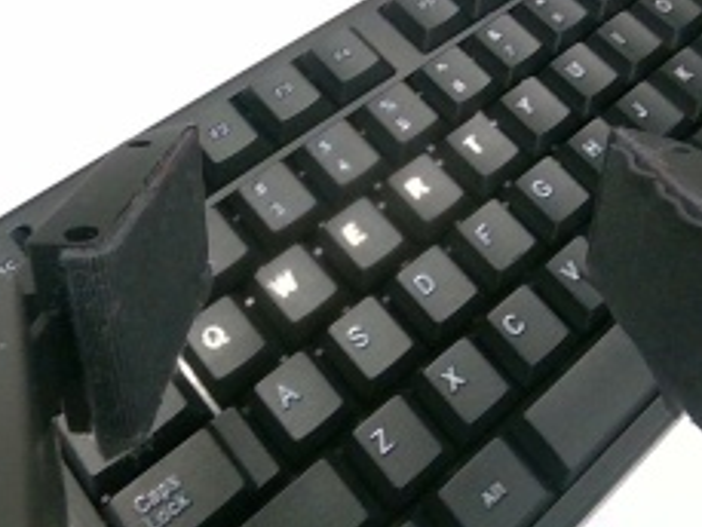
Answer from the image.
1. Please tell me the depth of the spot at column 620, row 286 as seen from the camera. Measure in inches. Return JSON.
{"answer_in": 3.9}
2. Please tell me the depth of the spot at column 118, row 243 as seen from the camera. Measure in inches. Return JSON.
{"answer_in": 3.0}
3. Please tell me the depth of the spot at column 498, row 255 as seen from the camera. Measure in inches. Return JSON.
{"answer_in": 5.8}
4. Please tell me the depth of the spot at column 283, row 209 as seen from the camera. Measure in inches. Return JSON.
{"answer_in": 5.8}
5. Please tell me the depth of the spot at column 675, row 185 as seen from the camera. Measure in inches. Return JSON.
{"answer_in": 3.4}
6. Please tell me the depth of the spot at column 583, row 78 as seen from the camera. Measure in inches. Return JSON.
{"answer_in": 6.6}
